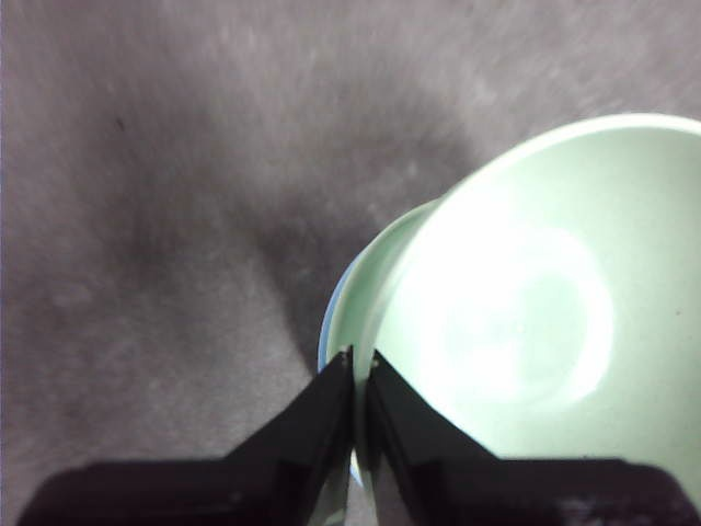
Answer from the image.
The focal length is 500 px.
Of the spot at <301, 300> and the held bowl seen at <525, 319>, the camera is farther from the spot at <301, 300>.
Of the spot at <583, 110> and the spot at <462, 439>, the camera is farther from the spot at <583, 110>.
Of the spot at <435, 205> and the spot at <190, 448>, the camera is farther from the spot at <190, 448>.
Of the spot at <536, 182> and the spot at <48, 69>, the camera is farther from the spot at <48, 69>.
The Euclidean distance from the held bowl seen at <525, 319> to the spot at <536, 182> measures 47mm.
